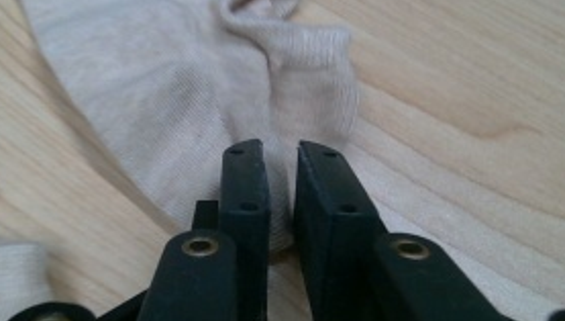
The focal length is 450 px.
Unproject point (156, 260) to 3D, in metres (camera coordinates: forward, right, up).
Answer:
(0.105, -0.031, -0.024)

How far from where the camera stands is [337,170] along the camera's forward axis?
0.089 metres

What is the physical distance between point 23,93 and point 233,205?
0.088 m

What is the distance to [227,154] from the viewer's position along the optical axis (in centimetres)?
9.1

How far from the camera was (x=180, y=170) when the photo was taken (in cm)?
9.7

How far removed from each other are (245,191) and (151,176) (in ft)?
0.091

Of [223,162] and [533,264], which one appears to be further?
[533,264]

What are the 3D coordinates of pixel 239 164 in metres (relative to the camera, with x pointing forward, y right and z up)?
(0.088, -0.009, -0.001)

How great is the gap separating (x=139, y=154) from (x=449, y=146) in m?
0.084

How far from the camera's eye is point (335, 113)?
0.362ft

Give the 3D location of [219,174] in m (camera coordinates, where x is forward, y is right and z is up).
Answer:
(0.098, -0.014, -0.003)

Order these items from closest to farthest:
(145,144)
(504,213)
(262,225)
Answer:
(262,225) → (145,144) → (504,213)

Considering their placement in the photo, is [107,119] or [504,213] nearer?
[107,119]

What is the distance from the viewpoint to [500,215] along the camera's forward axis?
119 millimetres

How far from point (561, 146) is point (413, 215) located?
50 millimetres

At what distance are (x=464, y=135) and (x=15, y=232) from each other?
4.84 inches

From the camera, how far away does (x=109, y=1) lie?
0.133 m

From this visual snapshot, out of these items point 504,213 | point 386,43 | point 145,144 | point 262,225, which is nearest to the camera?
point 262,225

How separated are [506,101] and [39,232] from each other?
0.135 metres

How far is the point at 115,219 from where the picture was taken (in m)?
0.109

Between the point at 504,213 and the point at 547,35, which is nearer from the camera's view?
the point at 504,213

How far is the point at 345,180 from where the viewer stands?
8.5 centimetres

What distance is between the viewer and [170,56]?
0.381 ft
